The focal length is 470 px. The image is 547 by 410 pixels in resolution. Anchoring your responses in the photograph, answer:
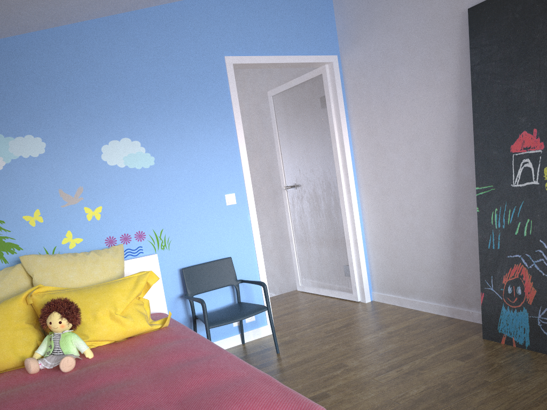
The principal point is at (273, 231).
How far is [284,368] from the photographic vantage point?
297 cm

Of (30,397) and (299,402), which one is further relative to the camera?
(30,397)

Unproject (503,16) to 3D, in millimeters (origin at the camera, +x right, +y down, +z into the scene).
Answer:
(1293, -1202, 2652)

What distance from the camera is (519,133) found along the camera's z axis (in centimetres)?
263

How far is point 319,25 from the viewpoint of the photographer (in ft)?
12.7

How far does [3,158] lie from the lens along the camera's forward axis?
281 cm

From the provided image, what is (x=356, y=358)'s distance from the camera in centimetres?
296

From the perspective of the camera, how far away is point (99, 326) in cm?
237

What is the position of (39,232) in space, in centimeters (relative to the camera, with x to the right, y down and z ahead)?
(-144, 1, 291)

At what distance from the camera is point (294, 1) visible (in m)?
3.76

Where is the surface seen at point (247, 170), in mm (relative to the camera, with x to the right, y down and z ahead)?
(-196, -461, 3570)

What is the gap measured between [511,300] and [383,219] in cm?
132

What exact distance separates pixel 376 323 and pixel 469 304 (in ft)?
2.23

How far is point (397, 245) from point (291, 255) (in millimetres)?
1724

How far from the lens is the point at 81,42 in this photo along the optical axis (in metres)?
3.01

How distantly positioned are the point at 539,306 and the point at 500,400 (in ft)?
2.26

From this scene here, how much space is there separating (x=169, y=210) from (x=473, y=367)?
215 centimetres

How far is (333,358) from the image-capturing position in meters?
3.01

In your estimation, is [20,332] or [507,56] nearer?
[20,332]

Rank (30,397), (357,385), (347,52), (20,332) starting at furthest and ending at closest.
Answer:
(347,52) > (357,385) > (20,332) > (30,397)

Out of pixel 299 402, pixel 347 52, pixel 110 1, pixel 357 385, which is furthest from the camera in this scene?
pixel 347 52

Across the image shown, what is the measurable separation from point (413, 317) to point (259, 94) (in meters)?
3.03

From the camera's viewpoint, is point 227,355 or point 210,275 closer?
point 227,355
